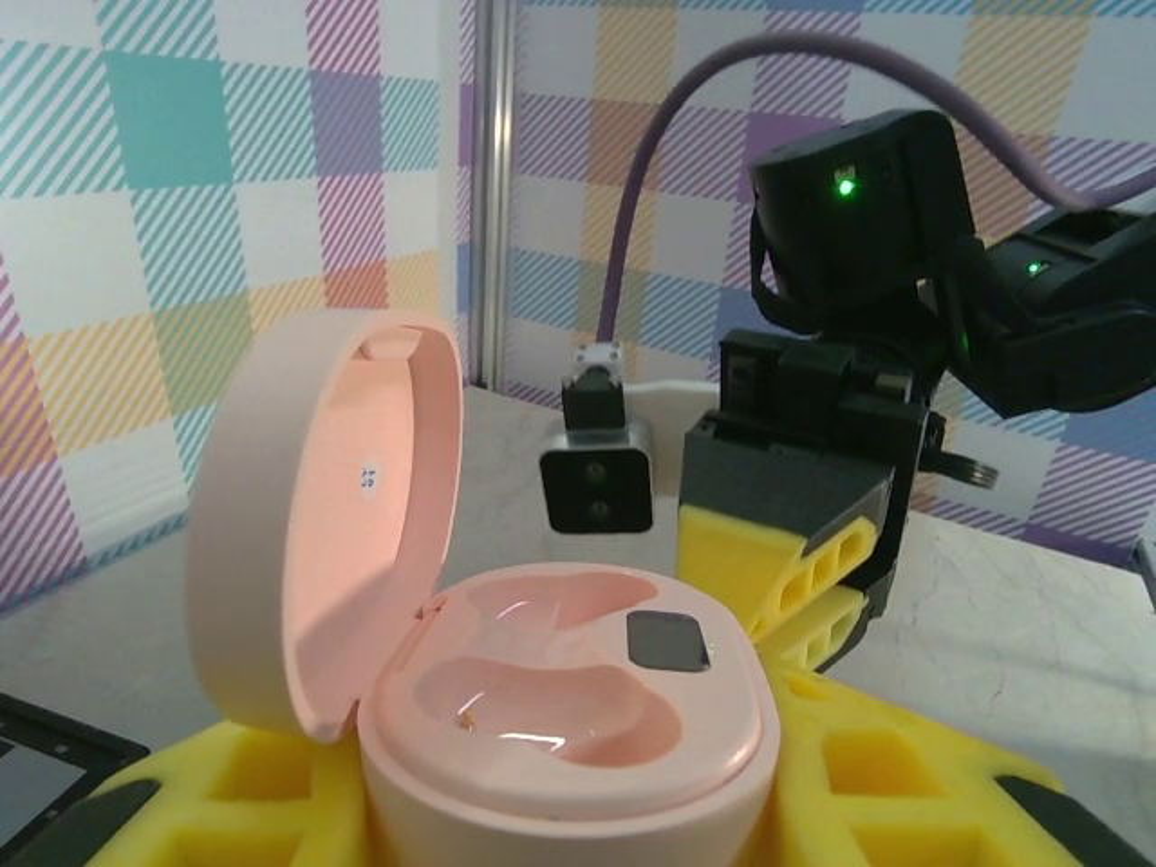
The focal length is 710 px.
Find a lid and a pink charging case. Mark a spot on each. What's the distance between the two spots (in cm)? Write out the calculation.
Lid: pixel (331, 461), depth ≈ 7.6 cm
Pink charging case: pixel (560, 714), depth ≈ 6.7 cm
Gap across the image ≈ 3.4 cm
Depth gap = 7.6 − 6.7 = 0.9 cm
Total distance = √(gap across the image² + depth gap²) = √(3.4² + 0.9²) = 3.5 cm
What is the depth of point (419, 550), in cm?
9.9
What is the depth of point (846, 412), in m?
0.21
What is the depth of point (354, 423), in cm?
8.1
